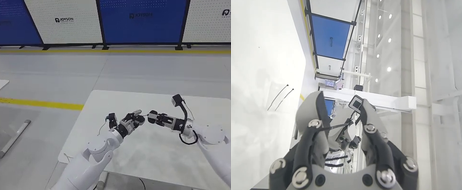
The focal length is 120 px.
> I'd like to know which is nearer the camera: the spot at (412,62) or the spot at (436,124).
the spot at (436,124)
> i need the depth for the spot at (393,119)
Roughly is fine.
roughly 3.8 meters
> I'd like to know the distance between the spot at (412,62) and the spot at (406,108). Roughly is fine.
roughly 1.3 meters
